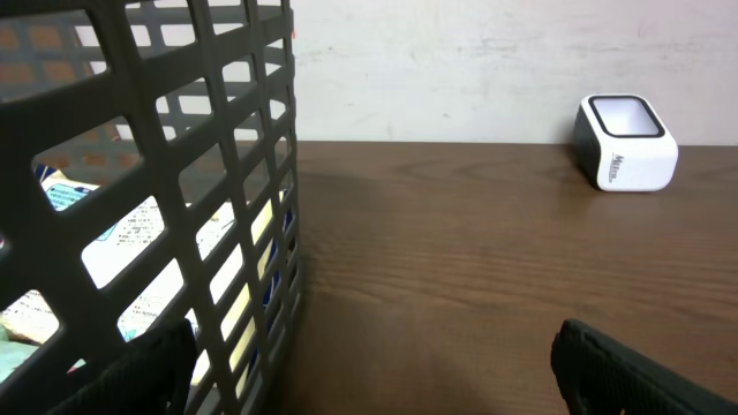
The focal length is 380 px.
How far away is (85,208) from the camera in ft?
0.262

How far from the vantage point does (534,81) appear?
540 mm

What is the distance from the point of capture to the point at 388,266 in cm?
36.2

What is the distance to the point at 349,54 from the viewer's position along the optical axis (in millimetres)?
551

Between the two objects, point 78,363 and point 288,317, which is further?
point 288,317

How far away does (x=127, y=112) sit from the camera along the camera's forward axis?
8.7cm

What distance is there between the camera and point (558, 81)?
0.536m

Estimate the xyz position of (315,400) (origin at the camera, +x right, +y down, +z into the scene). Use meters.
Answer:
(-0.038, 0.131, 0.253)

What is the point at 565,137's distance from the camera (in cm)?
57.6

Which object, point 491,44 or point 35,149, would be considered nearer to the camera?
point 35,149

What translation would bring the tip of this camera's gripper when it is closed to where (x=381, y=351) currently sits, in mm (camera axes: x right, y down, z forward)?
(8, 75, 188)

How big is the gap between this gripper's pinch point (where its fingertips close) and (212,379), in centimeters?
8.8

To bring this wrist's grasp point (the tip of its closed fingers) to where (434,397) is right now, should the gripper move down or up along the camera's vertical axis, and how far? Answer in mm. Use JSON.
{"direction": "down", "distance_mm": 94}

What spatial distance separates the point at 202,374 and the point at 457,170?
1.424 ft

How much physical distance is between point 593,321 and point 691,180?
0.317 meters

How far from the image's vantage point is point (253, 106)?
0.156 m

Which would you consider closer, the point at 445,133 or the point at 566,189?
the point at 566,189

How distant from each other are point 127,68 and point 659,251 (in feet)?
1.453

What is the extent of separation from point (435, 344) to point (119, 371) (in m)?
0.249

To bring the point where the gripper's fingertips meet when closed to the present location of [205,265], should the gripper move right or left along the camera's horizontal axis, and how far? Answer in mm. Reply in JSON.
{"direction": "left", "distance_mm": 57}

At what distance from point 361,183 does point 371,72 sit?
0.183 meters

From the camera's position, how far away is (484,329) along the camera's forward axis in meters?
0.297

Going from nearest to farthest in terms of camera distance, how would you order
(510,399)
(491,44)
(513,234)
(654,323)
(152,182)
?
1. (152,182)
2. (510,399)
3. (654,323)
4. (513,234)
5. (491,44)

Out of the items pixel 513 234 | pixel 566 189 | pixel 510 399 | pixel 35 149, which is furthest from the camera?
pixel 566 189

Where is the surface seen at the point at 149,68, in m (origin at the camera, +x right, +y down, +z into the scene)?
(-0.056, -0.035, 0.093)

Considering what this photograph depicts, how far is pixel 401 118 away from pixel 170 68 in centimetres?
51.2

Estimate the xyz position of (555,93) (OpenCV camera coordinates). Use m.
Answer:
(0.269, -0.167, 0.545)
